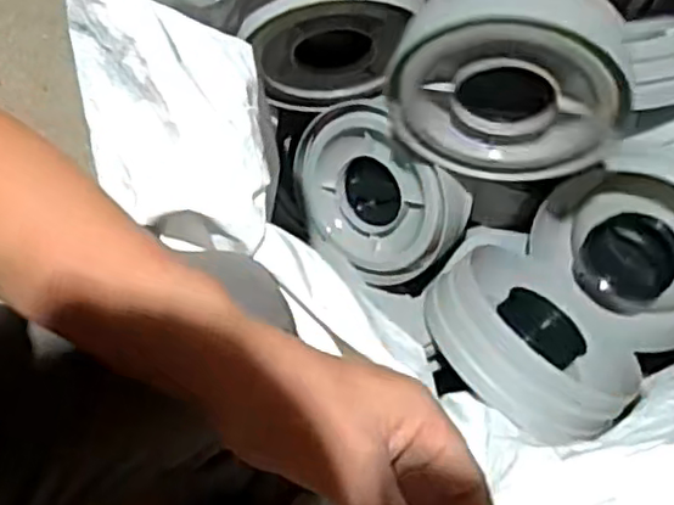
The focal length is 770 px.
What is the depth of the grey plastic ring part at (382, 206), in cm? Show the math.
Edge pixels: (307, 127), (442, 259)
Actual span: about 17.2 cm
Span in the image = sqrt((442 - 307)^2 + (259 - 127)^2) = 189 px
Distance = focal length * actual span / span in the image = 770 * 17.2 / 189 = 70.1 cm
